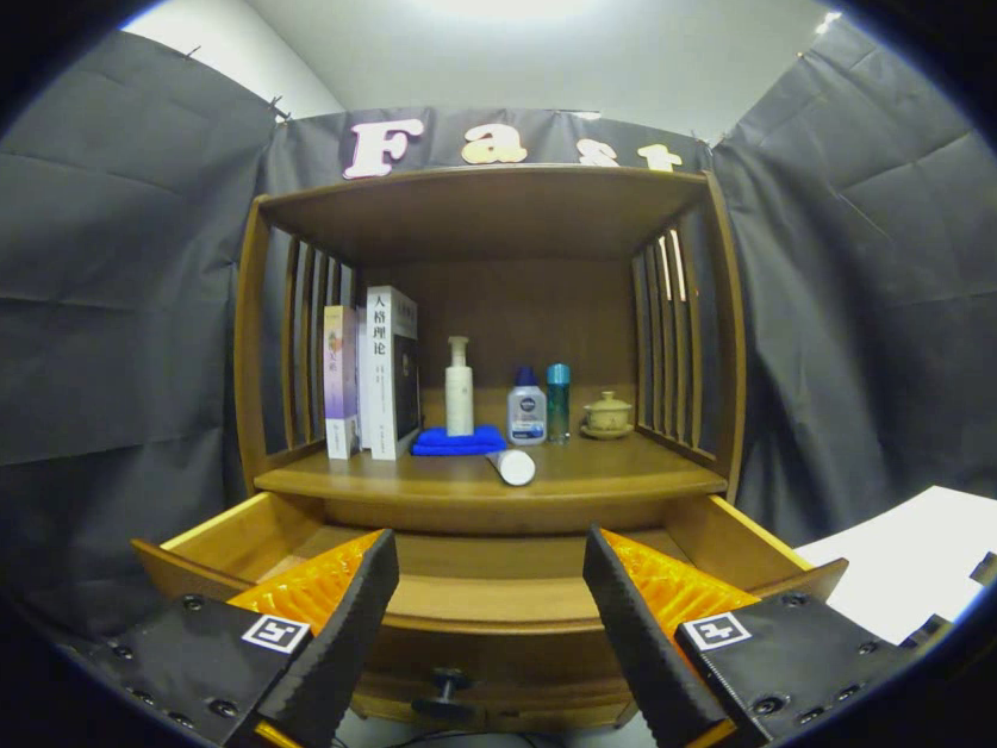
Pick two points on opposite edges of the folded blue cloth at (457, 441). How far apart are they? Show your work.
Physical size ≈ 12.9 cm
Edge pixels: (414, 442), (504, 440)
Apparent size = √((504 − 414)² + (442 − 440)²) = 90 px
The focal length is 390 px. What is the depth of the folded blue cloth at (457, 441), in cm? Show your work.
Depth = focal length × physical size ÷ apparent size = 390 × 12.9 ÷ 90 = 55.9 cm
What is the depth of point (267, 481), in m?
0.380
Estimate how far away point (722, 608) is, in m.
0.075
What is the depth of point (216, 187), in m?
0.819
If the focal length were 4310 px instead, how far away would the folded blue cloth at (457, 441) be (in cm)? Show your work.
Depth = focal length × physical size ÷ apparent size = 4310 × 12.9 ÷ 90 = 617.8 cm
